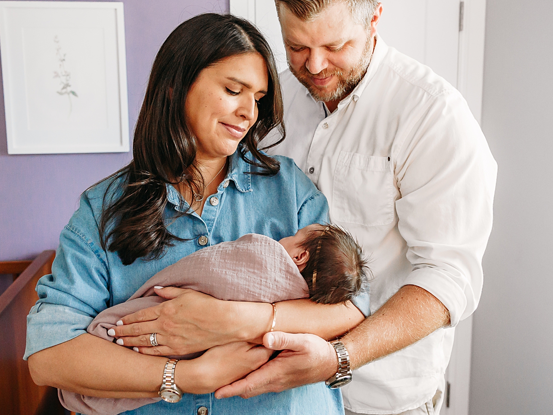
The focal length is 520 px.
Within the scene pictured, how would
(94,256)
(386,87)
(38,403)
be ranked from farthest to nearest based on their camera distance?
(38,403) → (386,87) → (94,256)

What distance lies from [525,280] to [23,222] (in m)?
2.16

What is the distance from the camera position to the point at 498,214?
2.17 m

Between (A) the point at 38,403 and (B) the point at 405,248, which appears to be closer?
(B) the point at 405,248

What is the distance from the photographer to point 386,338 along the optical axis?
3.51 feet

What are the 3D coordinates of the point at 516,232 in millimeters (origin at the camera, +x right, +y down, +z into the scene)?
(962, 99, 2044)

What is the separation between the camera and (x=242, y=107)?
1.04 metres

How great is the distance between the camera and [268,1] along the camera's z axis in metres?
2.27

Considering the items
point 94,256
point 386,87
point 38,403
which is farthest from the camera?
point 38,403

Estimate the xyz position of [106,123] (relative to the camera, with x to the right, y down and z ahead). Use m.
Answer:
(-0.76, -0.38, 2.35)

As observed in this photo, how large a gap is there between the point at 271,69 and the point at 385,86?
15.1 inches

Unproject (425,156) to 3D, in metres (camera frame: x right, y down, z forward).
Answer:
(0.35, -0.12, 1.19)

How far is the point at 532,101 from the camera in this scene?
192 cm

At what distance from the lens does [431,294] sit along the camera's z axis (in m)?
1.13

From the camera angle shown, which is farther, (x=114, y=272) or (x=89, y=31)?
(x=89, y=31)

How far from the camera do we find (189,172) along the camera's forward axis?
1089 millimetres

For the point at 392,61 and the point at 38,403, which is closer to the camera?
the point at 392,61

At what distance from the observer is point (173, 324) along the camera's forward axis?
3.07 ft

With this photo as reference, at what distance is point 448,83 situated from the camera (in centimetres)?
122

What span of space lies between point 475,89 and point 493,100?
0.42 ft

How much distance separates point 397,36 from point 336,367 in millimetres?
1763

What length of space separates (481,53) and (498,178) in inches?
23.5

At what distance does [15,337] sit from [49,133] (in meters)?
0.94
